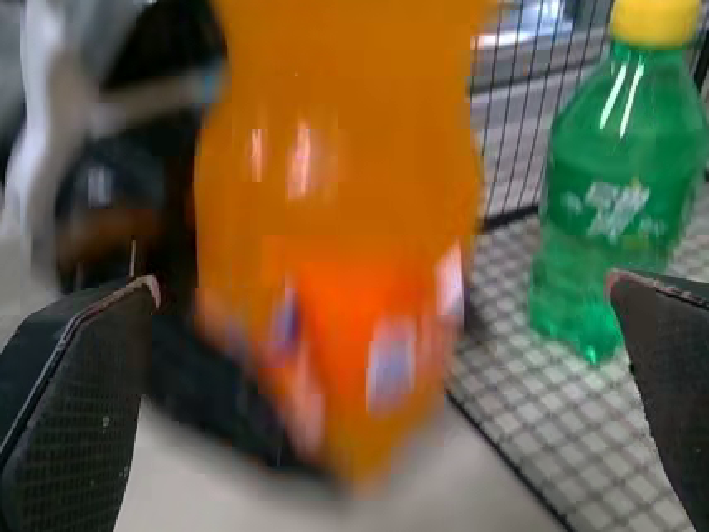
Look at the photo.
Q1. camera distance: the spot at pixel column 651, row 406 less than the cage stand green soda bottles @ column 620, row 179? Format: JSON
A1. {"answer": true}

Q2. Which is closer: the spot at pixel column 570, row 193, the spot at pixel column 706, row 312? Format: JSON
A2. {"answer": "spot at pixel column 706, row 312"}

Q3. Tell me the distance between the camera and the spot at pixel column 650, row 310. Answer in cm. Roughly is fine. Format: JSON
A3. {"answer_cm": 9}

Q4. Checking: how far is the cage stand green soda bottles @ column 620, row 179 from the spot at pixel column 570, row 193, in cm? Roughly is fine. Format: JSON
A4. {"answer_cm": 2}

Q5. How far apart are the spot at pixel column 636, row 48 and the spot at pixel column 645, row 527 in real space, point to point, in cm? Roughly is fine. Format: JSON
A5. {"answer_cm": 17}

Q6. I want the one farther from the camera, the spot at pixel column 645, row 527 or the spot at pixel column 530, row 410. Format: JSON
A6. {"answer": "spot at pixel column 530, row 410"}

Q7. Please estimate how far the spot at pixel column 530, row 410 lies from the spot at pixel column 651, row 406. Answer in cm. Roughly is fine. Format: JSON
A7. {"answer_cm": 20}

